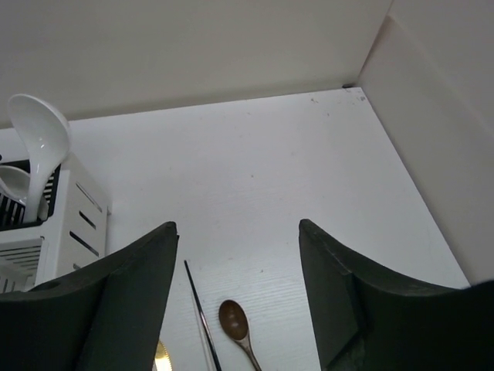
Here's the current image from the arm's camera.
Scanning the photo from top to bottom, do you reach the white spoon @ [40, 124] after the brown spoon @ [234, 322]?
No
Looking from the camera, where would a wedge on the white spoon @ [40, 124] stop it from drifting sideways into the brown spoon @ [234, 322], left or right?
Right
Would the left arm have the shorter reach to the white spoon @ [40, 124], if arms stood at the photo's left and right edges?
Yes
